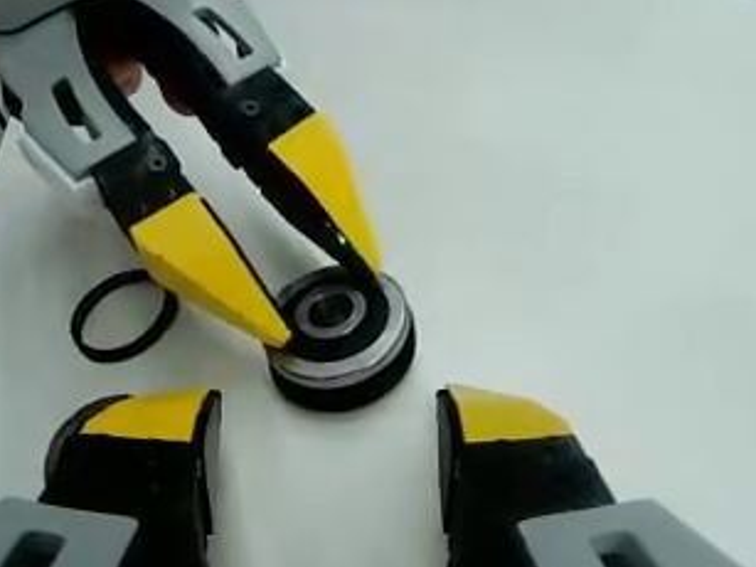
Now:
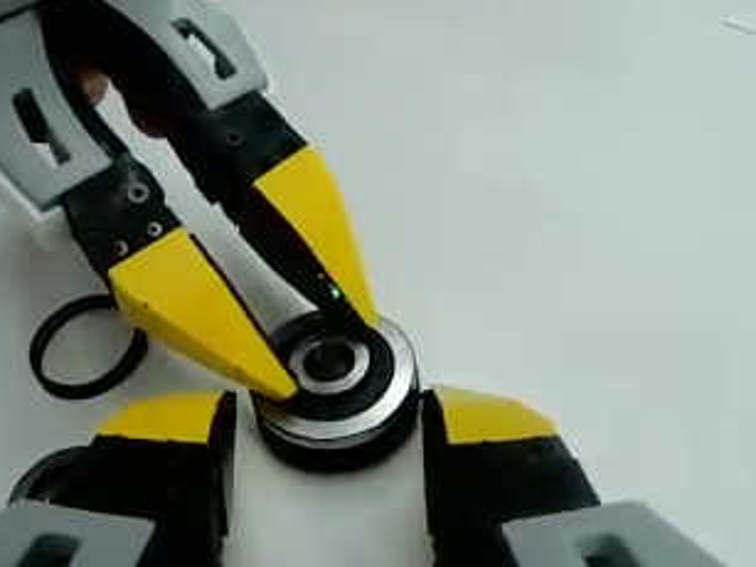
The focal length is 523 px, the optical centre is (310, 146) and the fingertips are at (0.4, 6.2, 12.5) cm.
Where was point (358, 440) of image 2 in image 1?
[356, 378]
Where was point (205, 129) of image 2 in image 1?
[226, 103]
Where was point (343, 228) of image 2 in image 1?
[348, 183]
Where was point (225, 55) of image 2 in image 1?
[242, 38]
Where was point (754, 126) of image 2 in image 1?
out of view
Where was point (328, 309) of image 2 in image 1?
[337, 256]
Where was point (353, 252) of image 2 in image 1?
[357, 205]
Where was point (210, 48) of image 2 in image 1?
[229, 32]
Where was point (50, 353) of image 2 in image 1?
[90, 323]
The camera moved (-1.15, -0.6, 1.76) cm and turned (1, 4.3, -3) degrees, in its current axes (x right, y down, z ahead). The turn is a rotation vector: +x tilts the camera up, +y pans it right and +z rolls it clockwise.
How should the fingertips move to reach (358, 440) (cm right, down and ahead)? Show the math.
Same point in image 1: (356, 378)
Lens distortion: large, but it has little effect on this depth
With the camera's turn undone = (356, 378) rotated by (-1, -4.3, 3) degrees = (304, 389)
Parallax in x = 304 - 358 = -54 px
Pixels from centre = 304 - 310 = -6 px
Depth = (focal length * move right - pixels from centre * move ahead) / parallax = (523 * (-1.15) - (-6) * 1.76) / (-54) = (-601.45 - (-10.56)) / (-54) = -590.89 / (-54) = 10.9 cm
Right of the camera: about 1.1 cm
Down from the camera: about 6.9 cm
From the fingertips = (right, down, depth) - fingertips = (1.1, 6.9, 10.9) - (0.4, 6.2, 12.5) = (0.7, 0.7, -1.6) cm
If I closed now, would that point be between the fingertips? yes
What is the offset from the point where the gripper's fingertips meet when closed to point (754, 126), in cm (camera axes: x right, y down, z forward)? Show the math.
Same point in image 1: out of view, so can't triangulate
Depth: about 19.7 cm
Right of the camera: about 23.0 cm
Down from the camera: about -1.0 cm
From the fingertips = (right, down, depth) - fingertips = (23.0, -1.0, 19.7) - (0.4, 6.2, 12.5) = (22.6, -7.2, 7.2) cm
If I closed now, would that point be between the fingertips? no
